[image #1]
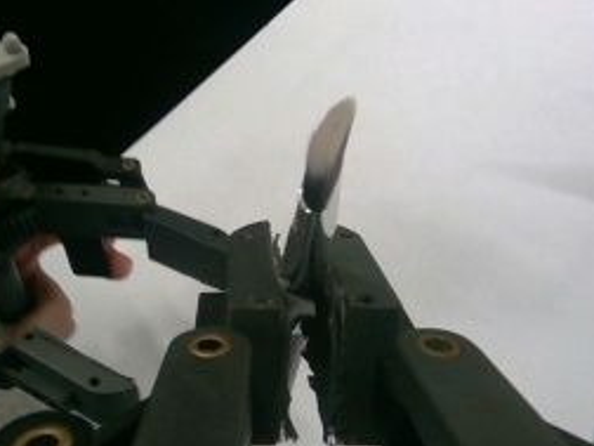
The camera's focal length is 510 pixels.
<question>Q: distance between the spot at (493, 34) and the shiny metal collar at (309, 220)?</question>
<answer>32.4 centimetres.</answer>
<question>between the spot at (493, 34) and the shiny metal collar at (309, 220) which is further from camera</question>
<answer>The spot at (493, 34).</answer>
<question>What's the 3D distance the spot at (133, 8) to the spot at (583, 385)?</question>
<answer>97.7 centimetres.</answer>
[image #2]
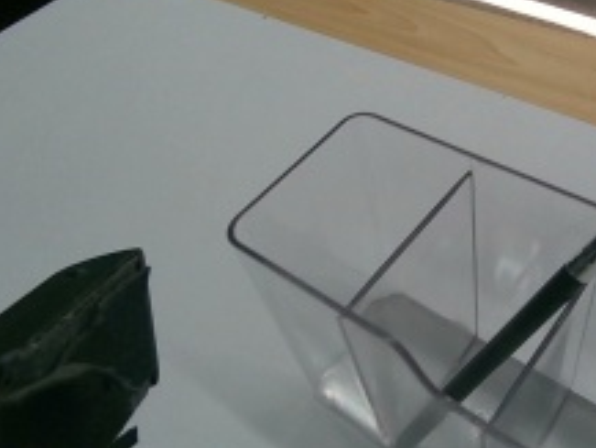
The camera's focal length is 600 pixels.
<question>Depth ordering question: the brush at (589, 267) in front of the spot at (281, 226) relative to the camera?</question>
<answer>Yes.</answer>
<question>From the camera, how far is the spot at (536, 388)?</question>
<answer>15.6 centimetres.</answer>
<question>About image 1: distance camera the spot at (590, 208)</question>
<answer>24.0 centimetres.</answer>
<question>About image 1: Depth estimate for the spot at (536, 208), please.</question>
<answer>25.3 centimetres.</answer>
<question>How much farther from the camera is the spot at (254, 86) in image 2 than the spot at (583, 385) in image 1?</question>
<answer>19.8 centimetres.</answer>
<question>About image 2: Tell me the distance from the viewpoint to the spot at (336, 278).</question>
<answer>20.7 centimetres.</answer>
